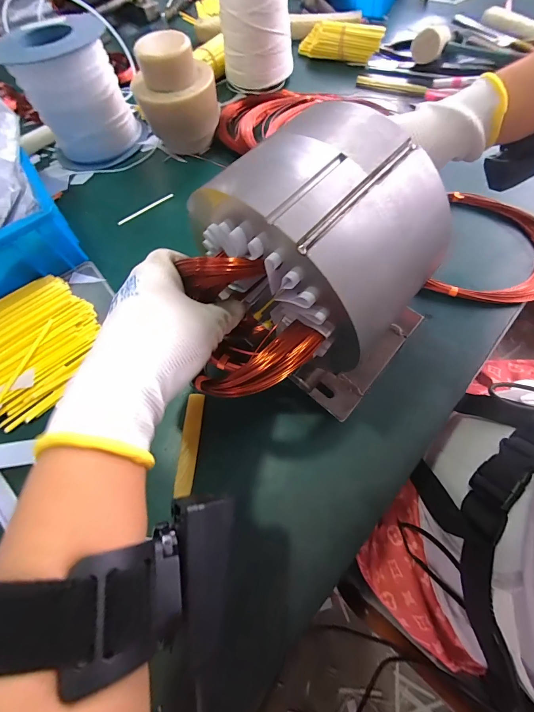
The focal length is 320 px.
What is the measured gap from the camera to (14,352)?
340 millimetres

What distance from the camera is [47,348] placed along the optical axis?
0.34 metres

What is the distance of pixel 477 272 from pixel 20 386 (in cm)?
54.9

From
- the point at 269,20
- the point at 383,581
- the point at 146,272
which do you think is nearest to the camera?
the point at 146,272

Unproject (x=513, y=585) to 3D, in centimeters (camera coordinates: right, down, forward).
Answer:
(19.3, 17.5, 26.2)

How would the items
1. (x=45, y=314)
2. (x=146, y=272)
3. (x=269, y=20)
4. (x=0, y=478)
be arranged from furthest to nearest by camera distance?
1. (x=269, y=20)
2. (x=45, y=314)
3. (x=0, y=478)
4. (x=146, y=272)

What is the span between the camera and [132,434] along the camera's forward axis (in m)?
0.15

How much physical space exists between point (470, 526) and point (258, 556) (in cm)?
19.1

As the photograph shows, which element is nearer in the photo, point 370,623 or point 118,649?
point 118,649

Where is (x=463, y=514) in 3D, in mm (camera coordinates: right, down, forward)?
(182, 142, 303)

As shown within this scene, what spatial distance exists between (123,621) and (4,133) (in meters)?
0.47

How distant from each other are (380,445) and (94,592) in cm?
23.6

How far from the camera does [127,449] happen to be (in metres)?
0.14

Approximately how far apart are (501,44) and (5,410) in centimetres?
95.6

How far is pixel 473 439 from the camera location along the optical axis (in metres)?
0.34

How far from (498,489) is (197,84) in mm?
576

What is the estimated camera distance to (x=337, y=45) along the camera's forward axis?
1.673 feet

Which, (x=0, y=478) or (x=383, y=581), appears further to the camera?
(x=383, y=581)

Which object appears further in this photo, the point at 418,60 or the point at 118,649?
the point at 418,60

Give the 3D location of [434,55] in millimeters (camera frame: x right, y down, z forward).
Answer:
(283, -511, 473)

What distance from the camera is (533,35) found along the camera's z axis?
0.49 metres

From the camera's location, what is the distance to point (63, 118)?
1.396ft

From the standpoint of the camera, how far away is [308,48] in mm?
535
